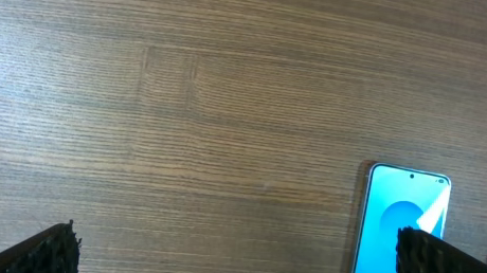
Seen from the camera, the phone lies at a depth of 0.275 m.
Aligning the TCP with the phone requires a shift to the right.
